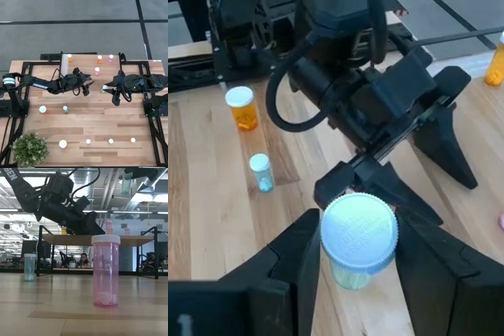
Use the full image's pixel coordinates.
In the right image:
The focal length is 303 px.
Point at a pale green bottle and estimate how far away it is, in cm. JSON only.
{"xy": [356, 243], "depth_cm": 9.4}
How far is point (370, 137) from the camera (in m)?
0.272
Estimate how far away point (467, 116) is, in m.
0.552
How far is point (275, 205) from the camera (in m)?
0.444
